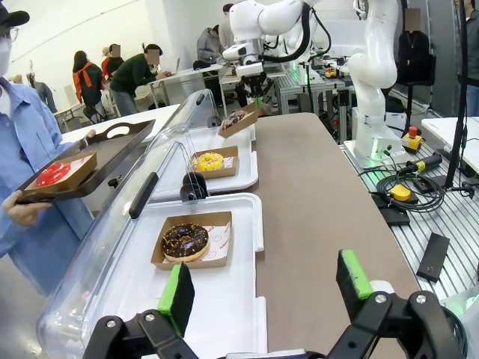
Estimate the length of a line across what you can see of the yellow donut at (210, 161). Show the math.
Real size ≈ 8.5 cm
Edge pixels: (193, 161), (223, 161)
Size in pixels = 223 - 193 = 30 px
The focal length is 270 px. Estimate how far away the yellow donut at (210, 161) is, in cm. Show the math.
Depth = focal length · real size / size in pixels = 270 · 8.5 / 30 = 76.5 cm
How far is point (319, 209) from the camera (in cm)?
56.4
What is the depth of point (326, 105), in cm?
285.3
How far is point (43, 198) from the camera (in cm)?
43.8
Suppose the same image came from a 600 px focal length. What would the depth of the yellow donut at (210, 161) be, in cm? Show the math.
Depth = focal length · real size / size in pixels = 600 · 8.5 / 30 = 170.0 cm
